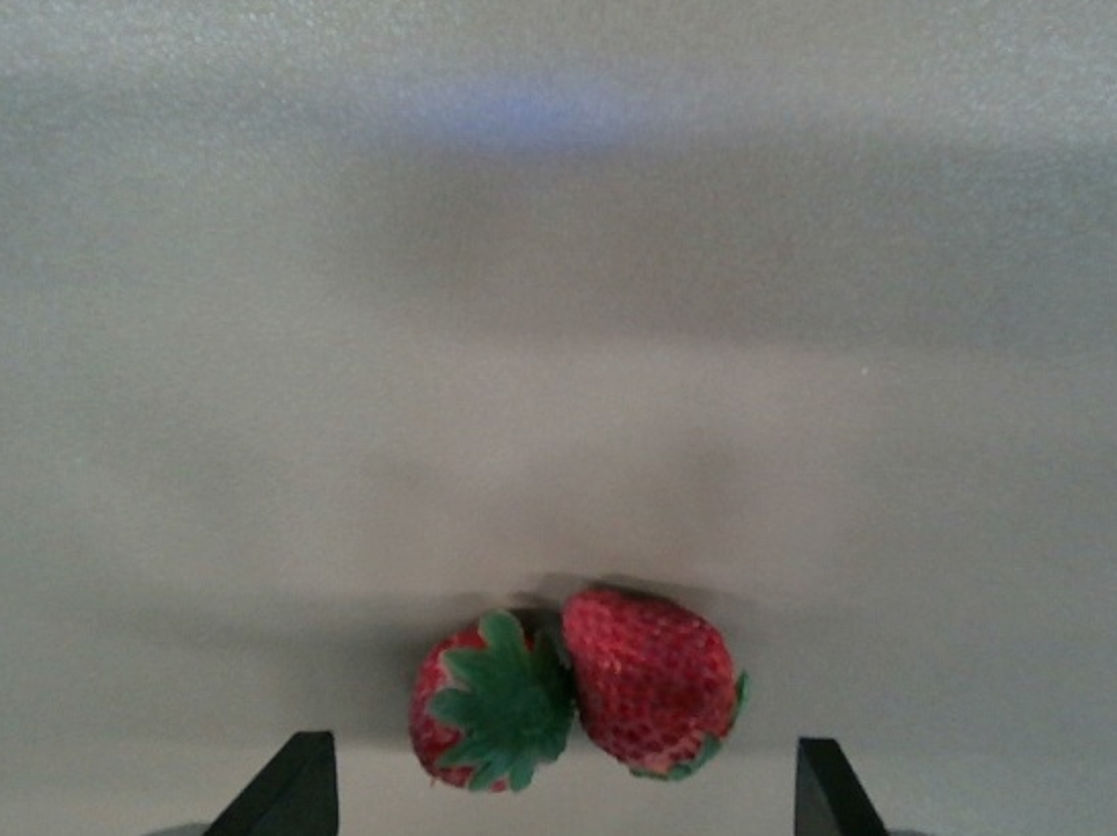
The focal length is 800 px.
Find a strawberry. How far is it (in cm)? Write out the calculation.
Position in the image: (490, 695)
Endpoints: (469, 787), (517, 619)
Span in pixels = √((517 - 469)² + (787 - 619)²) = 175 px
True span ≈ 3.2 cm
Distance from the camera = focal length · true span / span in pixels = 800 · 3.2 / 175 = 14.6 cm
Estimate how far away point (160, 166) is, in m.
0.124
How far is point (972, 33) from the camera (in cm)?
12.1
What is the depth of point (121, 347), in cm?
13.5
